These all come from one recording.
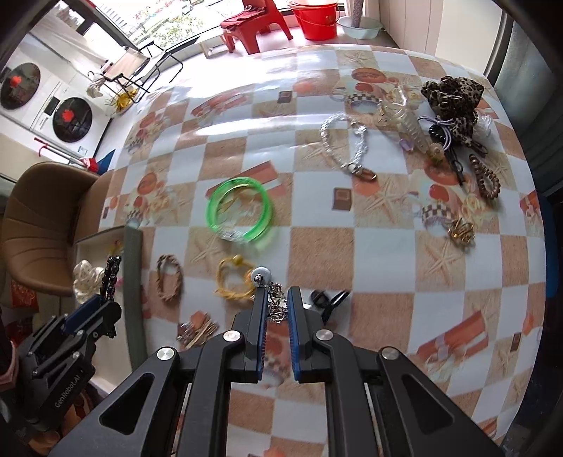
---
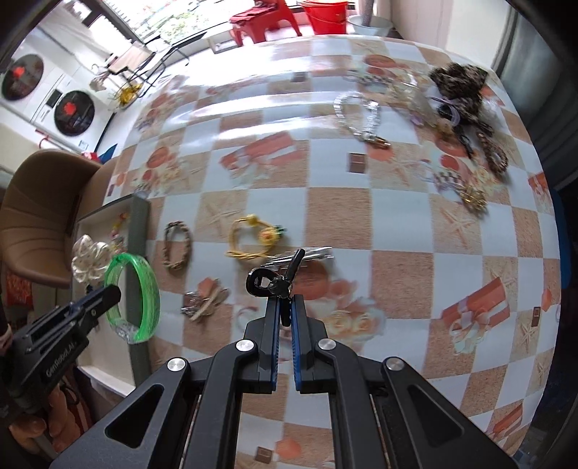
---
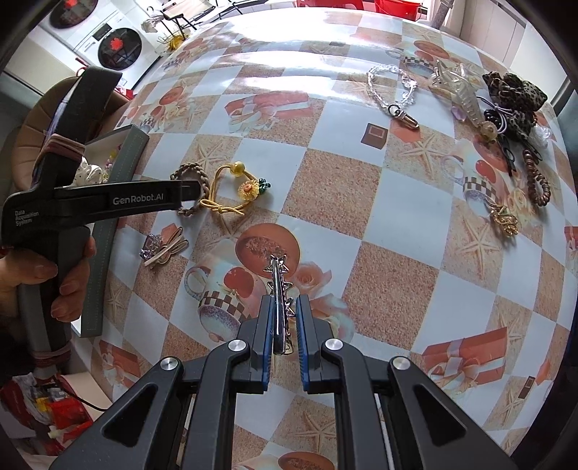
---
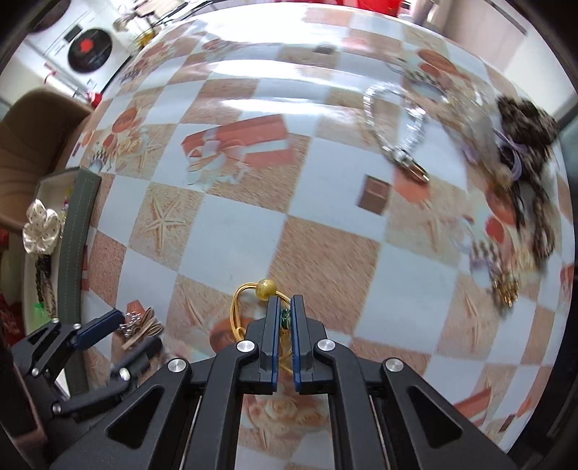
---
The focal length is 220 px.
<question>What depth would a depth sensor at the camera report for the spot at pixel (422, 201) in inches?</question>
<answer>5.1 inches</answer>
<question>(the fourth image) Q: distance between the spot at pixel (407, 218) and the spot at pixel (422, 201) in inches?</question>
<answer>0.7 inches</answer>
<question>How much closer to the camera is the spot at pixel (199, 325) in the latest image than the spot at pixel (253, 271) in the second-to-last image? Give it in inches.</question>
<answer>0.9 inches</answer>
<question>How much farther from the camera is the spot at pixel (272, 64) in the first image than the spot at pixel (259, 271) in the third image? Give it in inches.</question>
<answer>4.1 inches</answer>
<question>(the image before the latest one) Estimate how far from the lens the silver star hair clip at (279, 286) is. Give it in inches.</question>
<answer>5.0 inches</answer>
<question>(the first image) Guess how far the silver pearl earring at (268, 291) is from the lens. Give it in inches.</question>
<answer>4.8 inches</answer>
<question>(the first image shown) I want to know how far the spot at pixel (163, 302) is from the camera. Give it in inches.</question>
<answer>9.7 inches</answer>
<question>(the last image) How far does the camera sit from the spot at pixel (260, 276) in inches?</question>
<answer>5.5 inches</answer>
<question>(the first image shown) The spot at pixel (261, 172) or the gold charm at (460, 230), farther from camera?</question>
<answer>The spot at pixel (261, 172)</answer>
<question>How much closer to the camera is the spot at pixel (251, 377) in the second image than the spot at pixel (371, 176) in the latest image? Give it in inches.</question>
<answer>3.0 inches</answer>
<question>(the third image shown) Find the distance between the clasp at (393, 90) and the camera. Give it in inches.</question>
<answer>6.4 inches</answer>
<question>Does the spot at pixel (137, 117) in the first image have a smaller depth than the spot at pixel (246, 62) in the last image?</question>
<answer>No</answer>
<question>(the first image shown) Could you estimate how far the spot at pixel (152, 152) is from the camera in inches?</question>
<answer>12.3 inches</answer>
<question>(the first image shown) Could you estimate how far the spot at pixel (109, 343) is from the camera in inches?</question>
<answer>10.2 inches</answer>
